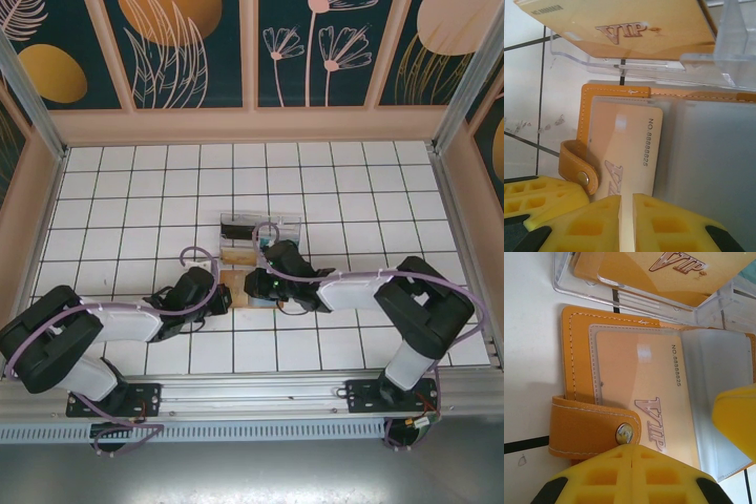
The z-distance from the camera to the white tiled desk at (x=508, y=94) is 24 cm.
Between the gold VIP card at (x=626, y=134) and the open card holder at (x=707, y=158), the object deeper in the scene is the gold VIP card.
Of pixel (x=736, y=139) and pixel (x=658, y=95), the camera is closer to pixel (x=736, y=139).
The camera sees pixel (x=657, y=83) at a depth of 11 cm.
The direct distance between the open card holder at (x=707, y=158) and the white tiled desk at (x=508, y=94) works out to 23 cm.
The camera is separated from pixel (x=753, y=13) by 8 cm.
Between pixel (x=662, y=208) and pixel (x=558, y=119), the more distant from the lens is pixel (x=558, y=119).
